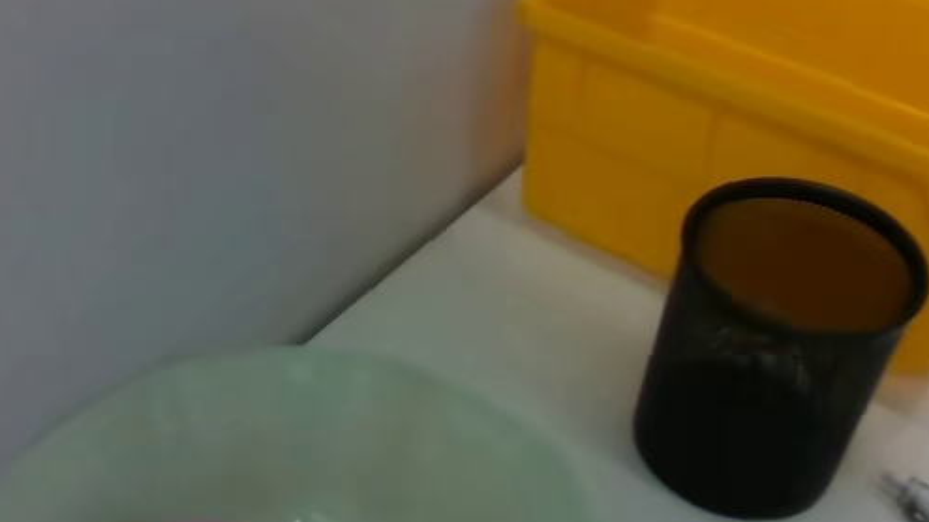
Operator: Does a 4.5 centimetres opening suffice to grasp the pen holder across its width? Format: JSON
Robot: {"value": false}
Operator: Length of the pen holder (longest side)? Report lengths in cm. Format: JSON
Robot: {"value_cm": 12.8}
Operator: What depth would a depth sensor at the camera report for the trash can? Report lengths in cm. Format: JSON
Robot: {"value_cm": 45.5}
Operator: From this vantage point, how far off is the plate? Report lengths in cm. Format: JSON
Robot: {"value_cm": 40.1}
